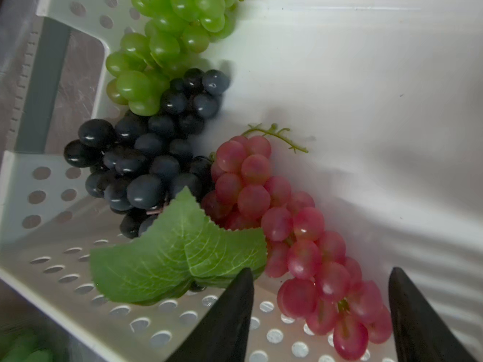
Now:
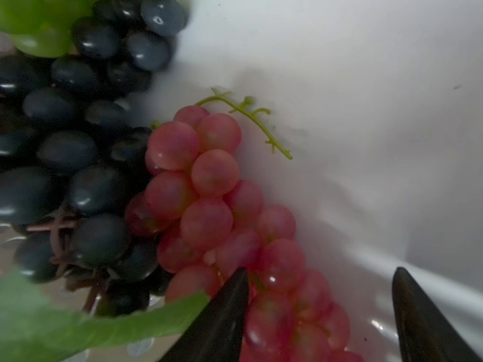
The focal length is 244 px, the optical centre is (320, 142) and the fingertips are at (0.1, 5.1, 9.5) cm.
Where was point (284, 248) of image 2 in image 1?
[309, 212]
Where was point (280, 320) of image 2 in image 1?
[312, 257]
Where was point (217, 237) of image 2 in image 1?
[262, 208]
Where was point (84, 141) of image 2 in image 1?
[174, 161]
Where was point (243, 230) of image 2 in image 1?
[278, 206]
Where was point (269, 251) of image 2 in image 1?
[299, 214]
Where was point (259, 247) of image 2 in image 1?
[290, 216]
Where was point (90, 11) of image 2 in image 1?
[169, 86]
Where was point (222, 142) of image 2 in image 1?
[260, 152]
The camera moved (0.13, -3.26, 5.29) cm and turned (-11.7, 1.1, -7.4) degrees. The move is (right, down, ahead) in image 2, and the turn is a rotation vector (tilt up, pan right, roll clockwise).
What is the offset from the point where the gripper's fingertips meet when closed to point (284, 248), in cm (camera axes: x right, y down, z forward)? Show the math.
In image 1: (309, 212)
Lens distortion: small
Without the rotation = (309, 212) rotated by (11.7, -1.1, 7.4) degrees = (299, 158)
Shift in y = 158 − 248 = -90 px
Pixels from centre = 158 − 142 = 16 px
Depth = (focal length × move down − pixels from centre × move ahead) / shift = (244 × (-3.26) − 16 × 5.29) / (-90) = (-795.44 − 84.64) / (-90) = -880.08 / (-90) = 9.8 cm
Right of the camera ≈ -1.5 cm
Down from the camera ≈ 4.0 cm
From the fingertips = (right, down, depth) − fingertips = (-1.5, 4.0, 9.8) − (0.1, 5.1, 9.5) = (-1.6, -1.1, 0.3) cm
Between the fingers? maybe
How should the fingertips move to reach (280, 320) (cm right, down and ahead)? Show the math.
In image 1: (312, 257)
Lens distortion: small
Without the rotation = (312, 257) rotated by (11.7, -1.1, 7.4) degrees = (297, 199)
Shift in y = 199 − 320 = -121 px
Pixels from centre = 199 − 142 = 57 px
Depth = (focal length × move down − pixels from centre × move ahead) / shift = (244 × (-3.26) − 57 × 5.29) / (-121) = (-795.44 − 301.53) / (-121) = -1096.97 / (-121) = 9.1 cm
Right of the camera ≈ -1.5 cm
Down from the camera ≈ 6.2 cm
From the fingertips = (right, down, depth) − fingertips = (-1.5, 6.2, 9.1) − (0.1, 5.1, 9.5) = (-1.6, 1.1, -0.4) cm
Between the fingers? yes
